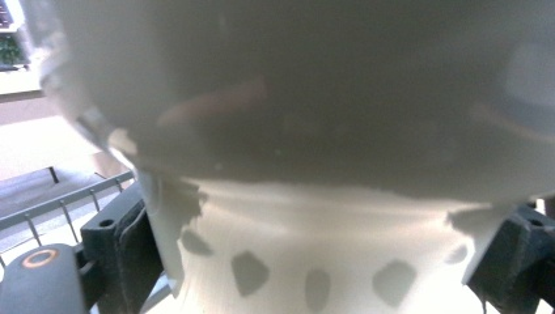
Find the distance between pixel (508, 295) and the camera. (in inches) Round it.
Maybe 3 in.
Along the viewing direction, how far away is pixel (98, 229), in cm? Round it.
Depth: 6 cm.
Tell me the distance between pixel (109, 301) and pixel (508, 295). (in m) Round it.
roughly 0.10 m
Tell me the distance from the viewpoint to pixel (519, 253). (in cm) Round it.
Depth: 6 cm.
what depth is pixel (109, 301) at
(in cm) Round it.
Its depth is about 7 cm.
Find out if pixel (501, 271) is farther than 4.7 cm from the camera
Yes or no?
yes
